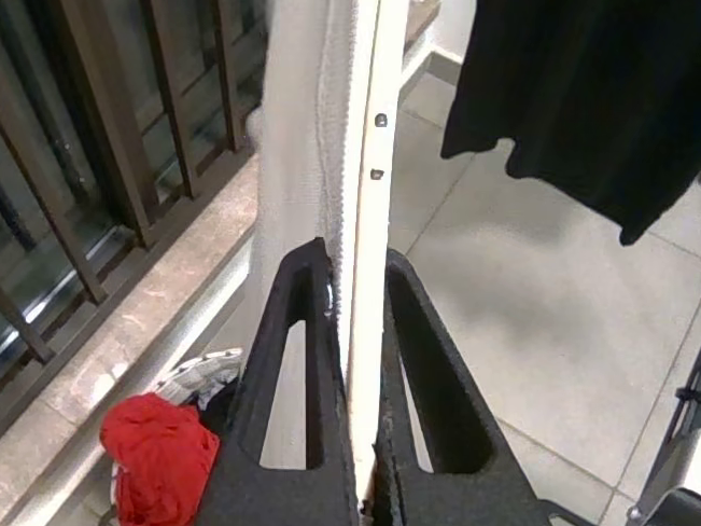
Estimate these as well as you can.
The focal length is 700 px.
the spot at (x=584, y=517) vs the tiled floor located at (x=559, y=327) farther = The tiled floor located at (x=559, y=327)
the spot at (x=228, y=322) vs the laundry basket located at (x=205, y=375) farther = The spot at (x=228, y=322)
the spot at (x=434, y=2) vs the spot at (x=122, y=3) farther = The spot at (x=434, y=2)
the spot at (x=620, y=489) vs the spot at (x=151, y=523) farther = The spot at (x=620, y=489)
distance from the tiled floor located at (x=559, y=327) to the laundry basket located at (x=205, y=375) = 0.8 m
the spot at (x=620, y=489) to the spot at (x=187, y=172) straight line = 0.9 m
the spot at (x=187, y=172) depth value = 1.2 m
